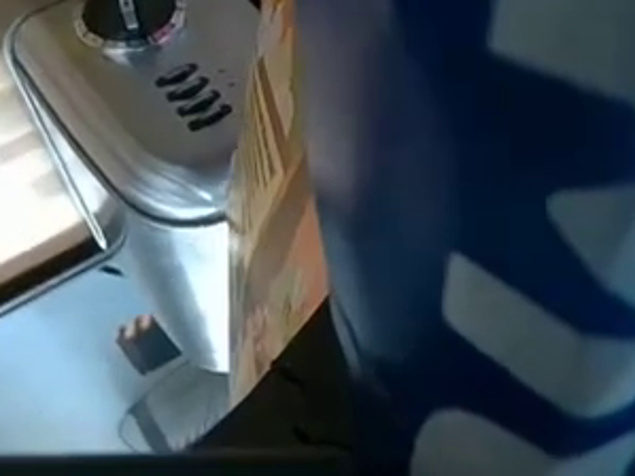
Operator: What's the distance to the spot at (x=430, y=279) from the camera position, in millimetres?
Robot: 62
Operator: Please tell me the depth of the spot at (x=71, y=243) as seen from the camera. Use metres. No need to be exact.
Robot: 0.57
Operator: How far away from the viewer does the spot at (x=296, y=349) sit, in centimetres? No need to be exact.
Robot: 8
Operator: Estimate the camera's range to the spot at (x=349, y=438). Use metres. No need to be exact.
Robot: 0.06
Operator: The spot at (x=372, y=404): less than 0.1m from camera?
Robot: yes
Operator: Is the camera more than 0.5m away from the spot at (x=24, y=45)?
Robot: no
